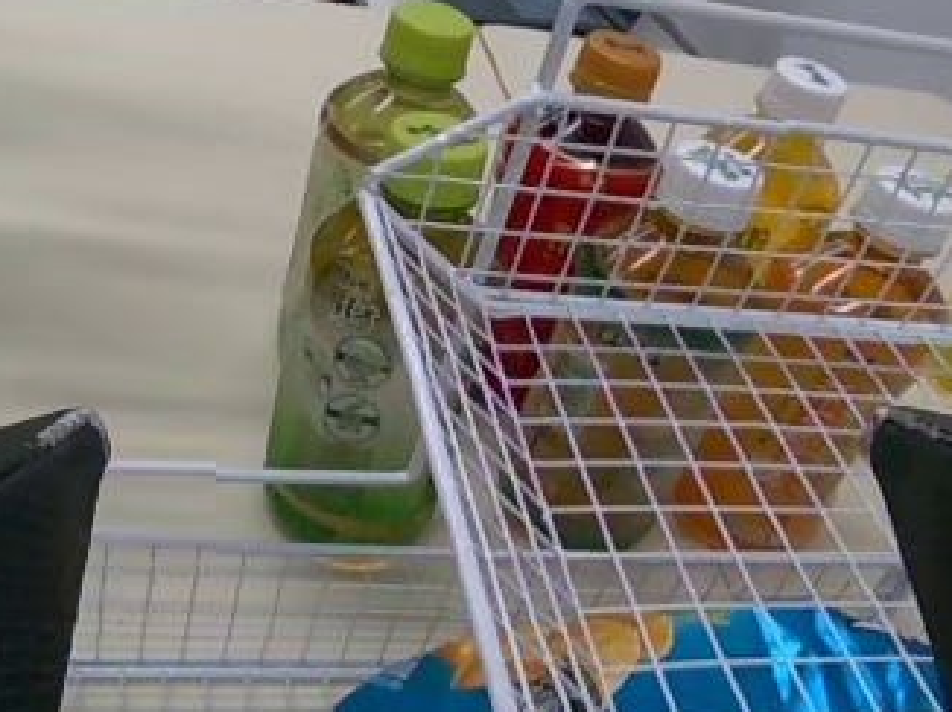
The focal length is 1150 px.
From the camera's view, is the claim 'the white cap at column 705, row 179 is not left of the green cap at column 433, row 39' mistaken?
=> no
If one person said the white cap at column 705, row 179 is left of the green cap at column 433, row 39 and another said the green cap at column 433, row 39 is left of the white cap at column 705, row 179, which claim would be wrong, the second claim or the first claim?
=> the first claim
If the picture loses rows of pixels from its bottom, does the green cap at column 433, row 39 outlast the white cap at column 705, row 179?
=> yes
